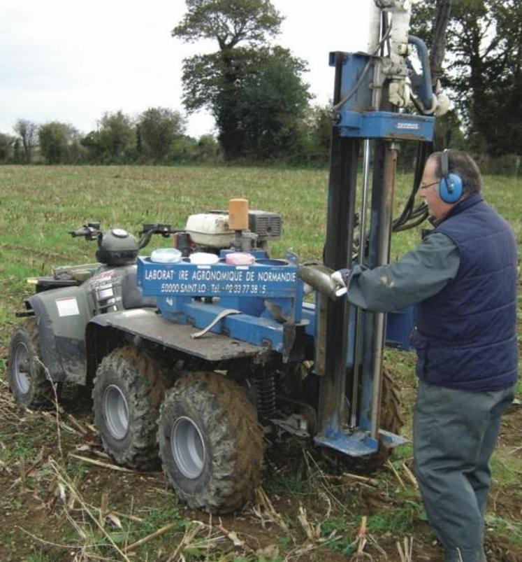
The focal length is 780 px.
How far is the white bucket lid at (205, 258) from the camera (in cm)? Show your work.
Edges: (188, 258), (219, 258)
Physical size ≈ 15.8 cm
Size in pixels = 219 - 188 = 31 px
Depth = focal length · physical size / size in pixels = 780 · 15.8 / 31 = 397.5 cm
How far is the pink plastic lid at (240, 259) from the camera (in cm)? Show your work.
Edges: (225, 258), (255, 258)
Physical size ≈ 15.6 cm
Size in pixels = 255 - 225 = 30 px
Depth = focal length · physical size / size in pixels = 780 · 15.6 / 30 = 405.6 cm
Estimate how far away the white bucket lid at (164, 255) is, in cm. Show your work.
Edges: (150, 256), (181, 255)
Physical size ≈ 16.4 cm
Size in pixels = √((181 - 150)² + (256 - 255)²) = 31 px
Depth = focal length · physical size / size in pixels = 780 · 16.4 / 31 = 412.6 cm
